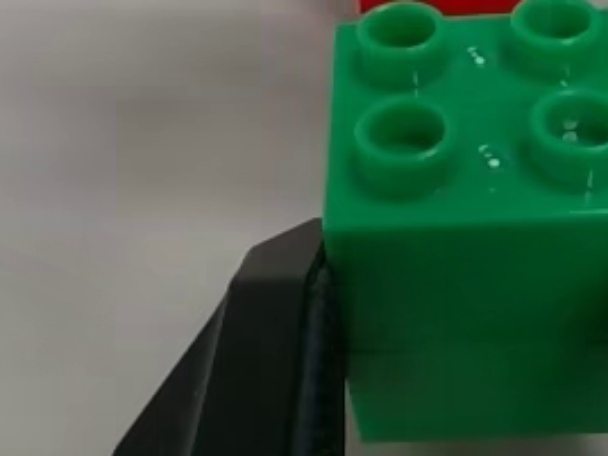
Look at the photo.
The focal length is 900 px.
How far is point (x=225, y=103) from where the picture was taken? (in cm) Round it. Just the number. 15
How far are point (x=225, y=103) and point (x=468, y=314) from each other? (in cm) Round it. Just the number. 8
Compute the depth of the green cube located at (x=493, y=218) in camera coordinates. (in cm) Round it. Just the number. 8
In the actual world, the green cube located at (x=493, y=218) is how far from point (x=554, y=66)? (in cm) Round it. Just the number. 2
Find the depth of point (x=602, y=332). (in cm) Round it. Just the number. 9
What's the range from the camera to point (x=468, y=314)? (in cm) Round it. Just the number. 9
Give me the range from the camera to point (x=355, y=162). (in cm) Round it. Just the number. 9
